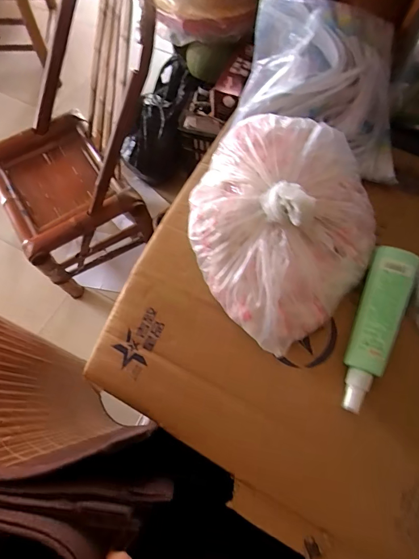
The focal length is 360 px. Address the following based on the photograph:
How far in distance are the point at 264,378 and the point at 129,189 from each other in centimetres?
73.4

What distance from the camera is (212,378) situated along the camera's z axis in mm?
406

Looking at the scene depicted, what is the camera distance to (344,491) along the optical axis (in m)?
0.36

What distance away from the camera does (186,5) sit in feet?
3.57

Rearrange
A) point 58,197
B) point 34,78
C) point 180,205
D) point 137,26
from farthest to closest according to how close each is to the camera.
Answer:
point 34,78 → point 58,197 → point 137,26 → point 180,205

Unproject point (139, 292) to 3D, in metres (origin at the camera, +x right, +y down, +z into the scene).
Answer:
(-0.084, 0.015, 0.432)

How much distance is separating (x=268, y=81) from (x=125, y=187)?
0.58m

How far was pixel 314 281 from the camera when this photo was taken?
0.37m

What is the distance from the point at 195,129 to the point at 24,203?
56.0 cm

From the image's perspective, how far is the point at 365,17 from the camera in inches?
20.92

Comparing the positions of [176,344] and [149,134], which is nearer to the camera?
[176,344]

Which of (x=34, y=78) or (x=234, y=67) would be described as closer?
(x=234, y=67)

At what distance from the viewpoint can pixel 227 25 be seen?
1.09 m

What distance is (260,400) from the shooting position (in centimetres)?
39.4

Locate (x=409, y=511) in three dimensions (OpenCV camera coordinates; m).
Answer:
(0.194, 0.226, 0.353)

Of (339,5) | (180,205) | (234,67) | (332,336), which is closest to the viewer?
(332,336)

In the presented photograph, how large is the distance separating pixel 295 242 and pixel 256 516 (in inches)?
10.86

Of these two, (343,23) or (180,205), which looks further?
(343,23)

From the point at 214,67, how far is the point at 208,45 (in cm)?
8.2

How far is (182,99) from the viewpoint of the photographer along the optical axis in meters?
1.27

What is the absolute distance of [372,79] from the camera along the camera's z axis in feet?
1.62

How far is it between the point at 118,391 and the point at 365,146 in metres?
0.44

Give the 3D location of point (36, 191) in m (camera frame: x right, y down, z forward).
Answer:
(-0.492, -0.250, 1.032)
